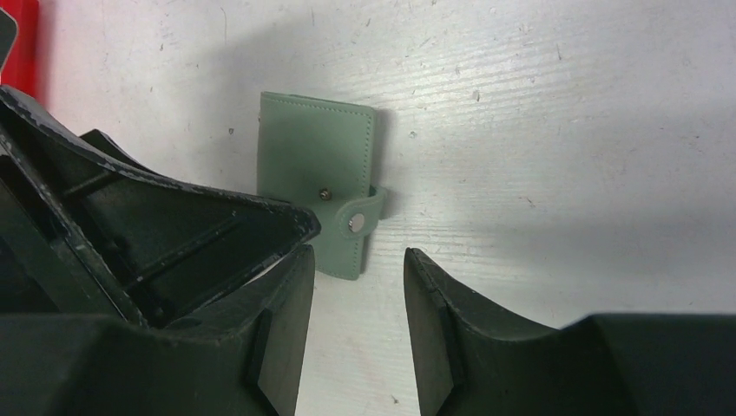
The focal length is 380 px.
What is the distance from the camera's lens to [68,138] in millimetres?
125

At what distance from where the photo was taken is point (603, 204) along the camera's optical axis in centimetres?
17.1

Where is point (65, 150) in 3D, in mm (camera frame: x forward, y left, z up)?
(128, 103, 20)

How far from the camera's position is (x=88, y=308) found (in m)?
0.14

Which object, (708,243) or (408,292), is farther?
(708,243)

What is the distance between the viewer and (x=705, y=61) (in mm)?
146

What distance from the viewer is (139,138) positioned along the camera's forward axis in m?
0.31

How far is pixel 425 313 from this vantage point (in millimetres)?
94

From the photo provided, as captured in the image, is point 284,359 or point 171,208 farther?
point 171,208

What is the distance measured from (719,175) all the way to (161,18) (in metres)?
0.34

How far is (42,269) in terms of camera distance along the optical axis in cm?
13.3

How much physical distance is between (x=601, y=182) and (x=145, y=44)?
1.033ft

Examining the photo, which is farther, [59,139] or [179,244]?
[179,244]

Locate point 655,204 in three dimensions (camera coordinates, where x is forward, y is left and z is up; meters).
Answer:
(0.162, -0.126, 0.001)

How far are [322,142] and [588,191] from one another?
13.7 cm

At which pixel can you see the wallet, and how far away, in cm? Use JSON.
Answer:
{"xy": [317, 147], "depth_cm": 21.6}

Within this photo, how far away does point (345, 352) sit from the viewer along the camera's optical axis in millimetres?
256

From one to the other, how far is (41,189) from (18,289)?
0.04 m
